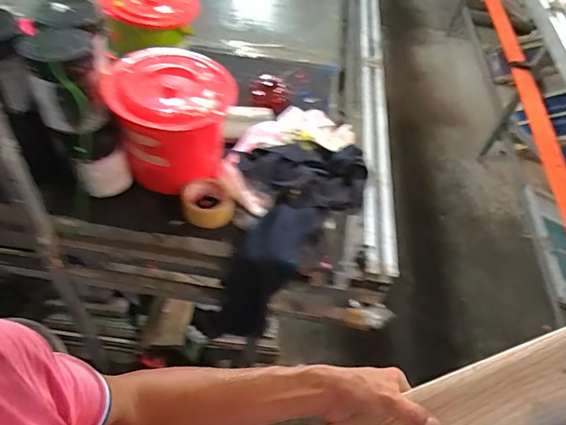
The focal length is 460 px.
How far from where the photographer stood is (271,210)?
93.1 cm

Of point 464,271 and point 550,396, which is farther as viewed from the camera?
point 464,271

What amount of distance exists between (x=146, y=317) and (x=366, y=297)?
2.191ft

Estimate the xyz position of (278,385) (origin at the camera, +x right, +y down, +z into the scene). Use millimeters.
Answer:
(-5, 195, 519)

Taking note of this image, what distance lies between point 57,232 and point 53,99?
0.27 metres

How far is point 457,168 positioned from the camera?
90.82 inches

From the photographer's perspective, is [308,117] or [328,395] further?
[308,117]

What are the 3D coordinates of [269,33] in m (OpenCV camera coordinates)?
(-0.040, -0.520, 1.342)

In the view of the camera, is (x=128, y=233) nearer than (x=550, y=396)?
No

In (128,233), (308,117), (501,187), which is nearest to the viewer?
(128,233)

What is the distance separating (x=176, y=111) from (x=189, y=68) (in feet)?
0.34

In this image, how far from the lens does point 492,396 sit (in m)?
0.49

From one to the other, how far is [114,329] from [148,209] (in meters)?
0.52

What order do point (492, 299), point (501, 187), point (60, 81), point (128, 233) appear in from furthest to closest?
point (501, 187)
point (492, 299)
point (128, 233)
point (60, 81)

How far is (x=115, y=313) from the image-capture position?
1300mm

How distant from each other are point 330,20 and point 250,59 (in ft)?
1.04

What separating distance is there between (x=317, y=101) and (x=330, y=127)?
148 millimetres

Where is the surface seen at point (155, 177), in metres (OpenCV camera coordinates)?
(-0.246, -0.068, 0.894)

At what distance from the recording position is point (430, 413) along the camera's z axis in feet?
1.66

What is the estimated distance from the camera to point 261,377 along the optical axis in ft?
1.70

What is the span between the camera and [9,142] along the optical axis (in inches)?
25.28

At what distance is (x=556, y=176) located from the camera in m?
1.65

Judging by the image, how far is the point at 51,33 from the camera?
689 mm
